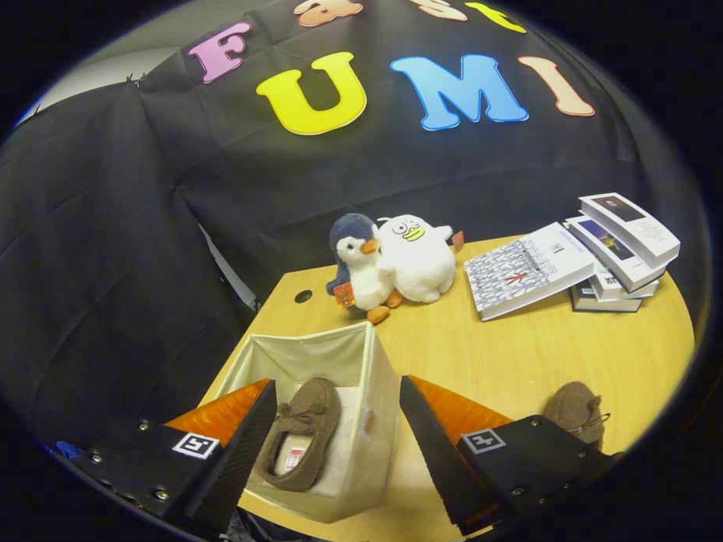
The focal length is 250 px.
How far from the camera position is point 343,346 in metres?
0.307

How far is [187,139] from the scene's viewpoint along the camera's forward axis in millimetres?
633

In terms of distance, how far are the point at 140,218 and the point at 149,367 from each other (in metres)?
0.597

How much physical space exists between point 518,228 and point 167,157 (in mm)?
1284

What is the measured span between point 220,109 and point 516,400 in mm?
1119

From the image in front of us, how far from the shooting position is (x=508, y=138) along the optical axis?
537mm

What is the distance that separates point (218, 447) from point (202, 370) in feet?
3.158

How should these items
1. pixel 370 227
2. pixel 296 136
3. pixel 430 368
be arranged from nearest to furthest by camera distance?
1. pixel 430 368
2. pixel 370 227
3. pixel 296 136

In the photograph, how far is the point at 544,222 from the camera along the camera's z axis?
0.660 metres

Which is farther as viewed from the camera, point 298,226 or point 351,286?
point 298,226

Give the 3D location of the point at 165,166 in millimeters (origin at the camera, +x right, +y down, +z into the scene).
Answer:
(-731, -482, 679)

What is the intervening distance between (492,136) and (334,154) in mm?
469

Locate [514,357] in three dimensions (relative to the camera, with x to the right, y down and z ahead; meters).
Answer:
(0.253, 0.155, 0.337)

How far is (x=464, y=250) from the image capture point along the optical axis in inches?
24.37

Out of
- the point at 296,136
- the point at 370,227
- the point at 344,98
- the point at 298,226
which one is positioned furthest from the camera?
the point at 298,226

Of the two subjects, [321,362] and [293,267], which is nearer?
[321,362]

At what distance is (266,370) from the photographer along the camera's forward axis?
0.328 meters

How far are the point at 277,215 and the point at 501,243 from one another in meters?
0.703

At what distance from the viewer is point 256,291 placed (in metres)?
1.062

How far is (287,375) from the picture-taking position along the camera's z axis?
0.365 metres

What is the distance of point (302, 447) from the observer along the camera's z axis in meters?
0.292

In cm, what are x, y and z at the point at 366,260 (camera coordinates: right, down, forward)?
(1.0, -2.4, 47.8)

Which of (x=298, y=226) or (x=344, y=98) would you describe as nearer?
(x=344, y=98)
